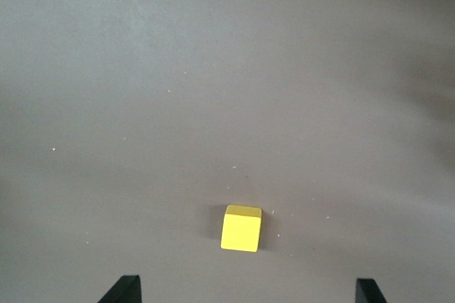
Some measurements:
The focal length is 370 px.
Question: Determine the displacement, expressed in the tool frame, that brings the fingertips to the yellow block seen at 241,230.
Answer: left: 3.3 cm; down: 8.2 cm; forward: 32.5 cm

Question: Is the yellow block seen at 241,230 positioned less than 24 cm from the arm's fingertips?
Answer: no

